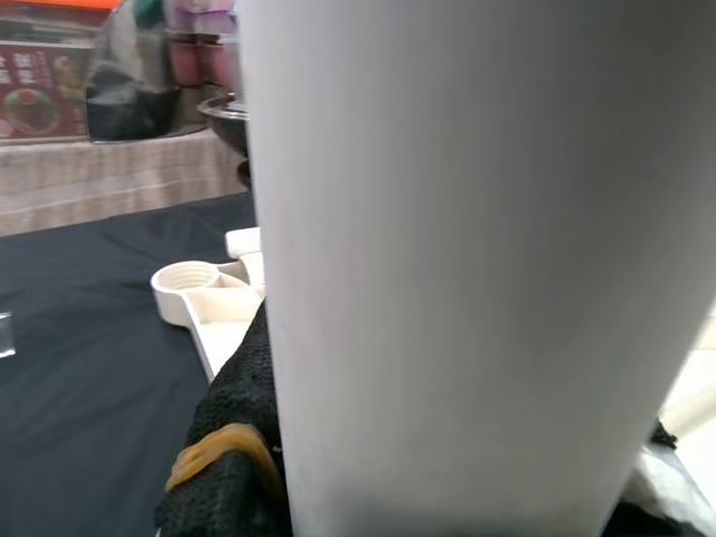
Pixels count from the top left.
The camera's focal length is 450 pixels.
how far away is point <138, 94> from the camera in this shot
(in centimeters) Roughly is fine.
Its depth is about 102 cm.

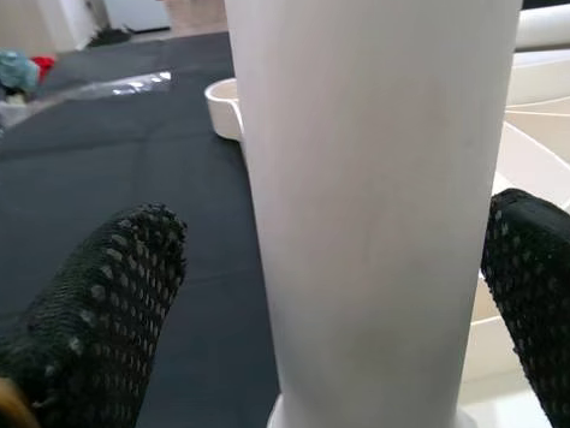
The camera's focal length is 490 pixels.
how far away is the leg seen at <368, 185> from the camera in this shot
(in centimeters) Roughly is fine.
Its depth is about 7 cm.

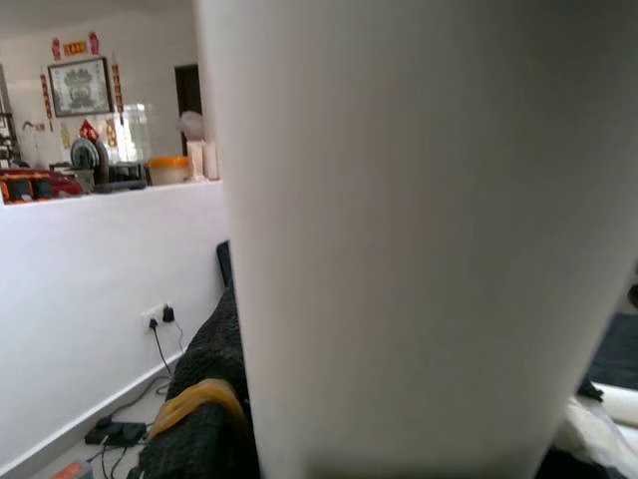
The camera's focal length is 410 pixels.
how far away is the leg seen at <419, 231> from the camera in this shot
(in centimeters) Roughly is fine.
Its depth is about 4 cm.

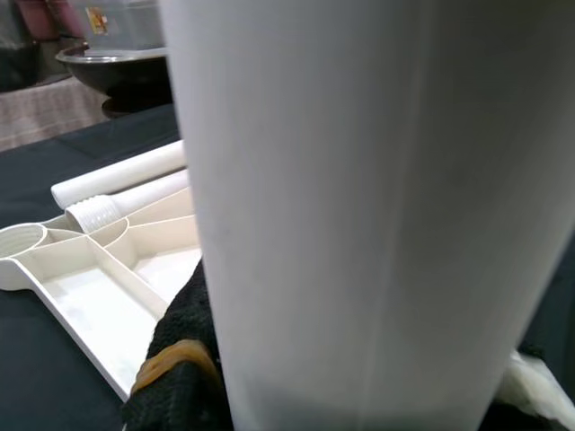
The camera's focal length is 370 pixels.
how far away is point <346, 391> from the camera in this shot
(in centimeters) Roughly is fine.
Its depth is about 6 cm.

